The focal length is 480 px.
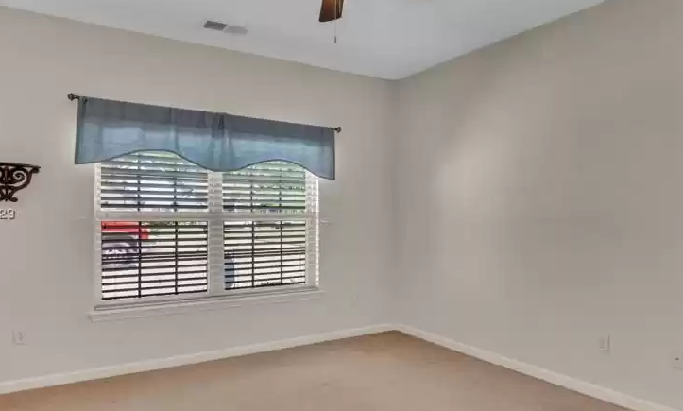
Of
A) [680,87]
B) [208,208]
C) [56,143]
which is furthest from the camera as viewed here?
[208,208]

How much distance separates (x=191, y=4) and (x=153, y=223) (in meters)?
1.61

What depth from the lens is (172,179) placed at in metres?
3.75

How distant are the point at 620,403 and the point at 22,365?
387cm

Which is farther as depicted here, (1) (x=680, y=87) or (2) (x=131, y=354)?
(2) (x=131, y=354)

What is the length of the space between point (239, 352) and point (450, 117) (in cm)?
272

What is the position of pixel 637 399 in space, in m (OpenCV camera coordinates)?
(1.79, 1.18, 2.97)

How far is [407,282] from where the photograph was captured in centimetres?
479

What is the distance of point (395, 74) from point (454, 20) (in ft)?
4.30

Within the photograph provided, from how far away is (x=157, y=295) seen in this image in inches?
146

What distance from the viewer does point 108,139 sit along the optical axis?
341 centimetres

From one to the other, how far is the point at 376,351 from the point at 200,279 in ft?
5.30

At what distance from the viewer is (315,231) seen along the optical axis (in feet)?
14.7

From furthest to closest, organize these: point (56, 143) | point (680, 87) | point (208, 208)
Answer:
1. point (208, 208)
2. point (56, 143)
3. point (680, 87)

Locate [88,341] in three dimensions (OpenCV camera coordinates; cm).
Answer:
(-180, 97, 338)

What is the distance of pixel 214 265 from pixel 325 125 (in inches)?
63.4

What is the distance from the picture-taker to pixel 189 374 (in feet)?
11.5

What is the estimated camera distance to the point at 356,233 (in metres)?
4.67

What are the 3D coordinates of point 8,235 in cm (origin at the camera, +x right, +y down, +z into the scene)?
(-219, 20, 313)

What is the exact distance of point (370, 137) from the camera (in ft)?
15.7

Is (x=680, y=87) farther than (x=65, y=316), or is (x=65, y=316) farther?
(x=65, y=316)

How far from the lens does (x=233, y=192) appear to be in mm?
4065

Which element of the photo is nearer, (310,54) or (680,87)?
(680,87)
